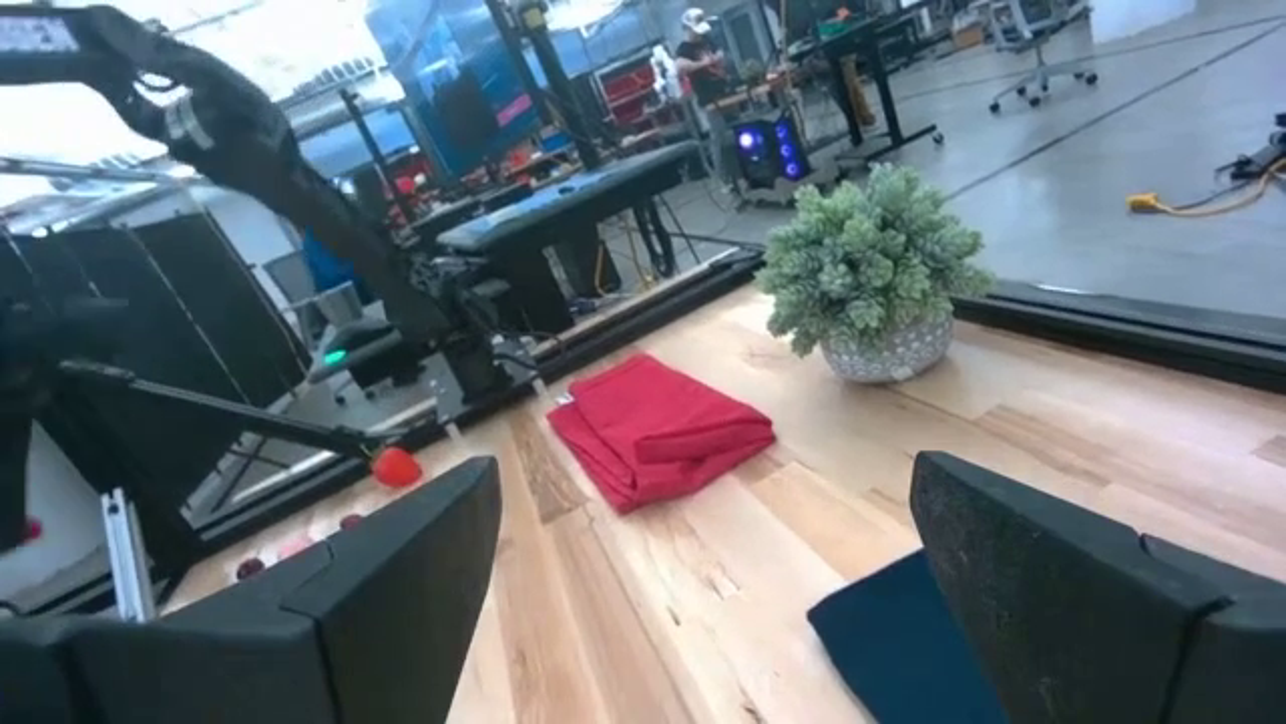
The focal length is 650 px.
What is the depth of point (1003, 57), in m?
4.852
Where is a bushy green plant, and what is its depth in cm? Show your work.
Pixel: (869, 268)
Opposite edges: (767, 289), (965, 229)
Size in pixels = sqrt((965 - 767)**2 + (289 - 229)**2) = 207 px
Actual size ~ 12.9 cm
Distance = focal length * actual size / size in pixels = 650 * 12.9 / 207 = 40.5 cm
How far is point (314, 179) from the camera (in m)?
0.567
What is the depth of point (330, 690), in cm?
6.0
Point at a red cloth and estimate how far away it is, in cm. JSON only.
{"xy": [676, 451], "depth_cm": 46.1}
